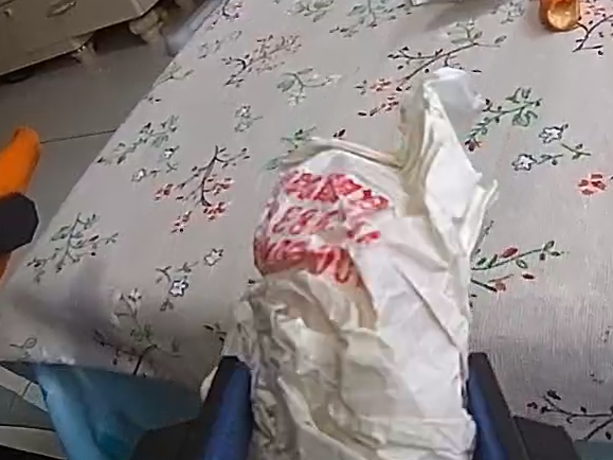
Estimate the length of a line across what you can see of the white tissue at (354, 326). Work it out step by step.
True size ≈ 4.1 cm
Edges: (235, 319), (467, 334)
Apparent size = sqrt((467 - 235)^2 + (334 - 319)^2) = 232 px
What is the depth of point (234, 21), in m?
0.432
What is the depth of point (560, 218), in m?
0.206
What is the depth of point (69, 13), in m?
1.683
